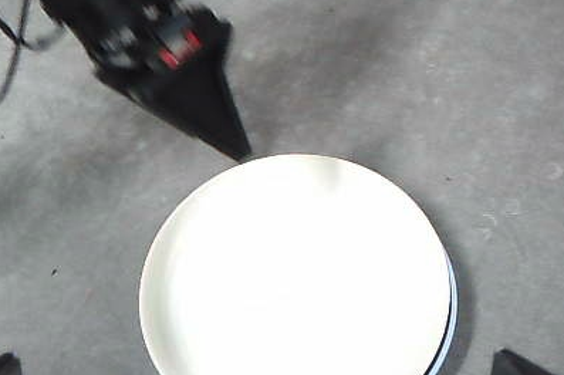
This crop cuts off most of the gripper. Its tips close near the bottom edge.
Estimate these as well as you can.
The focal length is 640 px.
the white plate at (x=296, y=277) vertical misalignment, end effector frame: 5.1 in down
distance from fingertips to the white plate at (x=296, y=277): 13.0 in
